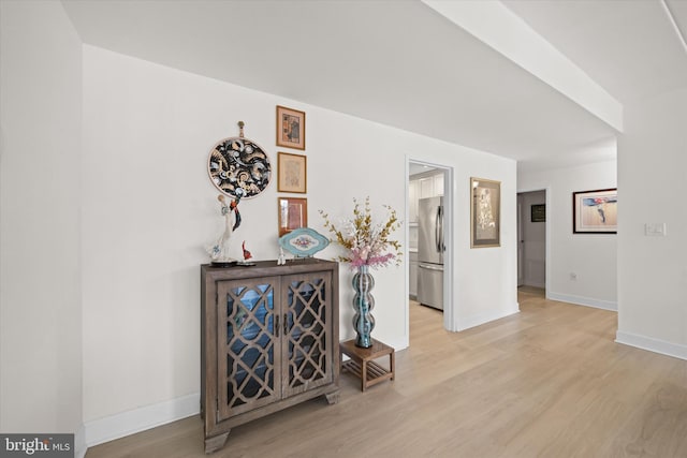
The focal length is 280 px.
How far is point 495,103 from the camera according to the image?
2.20 m

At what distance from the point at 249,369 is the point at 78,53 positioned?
1967mm

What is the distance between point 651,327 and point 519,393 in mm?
1933

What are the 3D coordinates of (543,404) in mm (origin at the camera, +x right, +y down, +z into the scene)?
(1364, 1200, 1900)

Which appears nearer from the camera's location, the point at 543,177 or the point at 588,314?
the point at 588,314

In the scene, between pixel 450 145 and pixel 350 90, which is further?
pixel 450 145

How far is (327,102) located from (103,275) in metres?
1.89

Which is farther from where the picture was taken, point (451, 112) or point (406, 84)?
point (451, 112)

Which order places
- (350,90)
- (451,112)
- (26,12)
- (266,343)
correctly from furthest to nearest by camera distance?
(451,112) > (350,90) > (266,343) > (26,12)

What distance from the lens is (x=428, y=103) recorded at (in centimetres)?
223

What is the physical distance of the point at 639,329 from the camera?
285 cm

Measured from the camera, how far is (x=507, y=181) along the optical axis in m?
3.95

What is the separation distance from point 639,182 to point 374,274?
9.39 feet

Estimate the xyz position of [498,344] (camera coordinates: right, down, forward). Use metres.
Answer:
(1.62, 1.21, 2.91)

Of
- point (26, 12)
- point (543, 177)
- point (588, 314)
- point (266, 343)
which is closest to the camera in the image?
point (26, 12)

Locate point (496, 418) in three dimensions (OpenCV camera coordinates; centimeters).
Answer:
(97, 121, 177)

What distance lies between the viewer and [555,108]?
227 centimetres

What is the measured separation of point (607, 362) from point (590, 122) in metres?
2.18

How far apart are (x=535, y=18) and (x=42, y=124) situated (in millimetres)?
2519

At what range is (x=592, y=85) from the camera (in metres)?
2.38

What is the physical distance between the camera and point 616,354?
2.67m

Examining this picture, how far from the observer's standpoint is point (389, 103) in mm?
2248

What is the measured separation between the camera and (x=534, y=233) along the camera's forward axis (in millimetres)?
5617
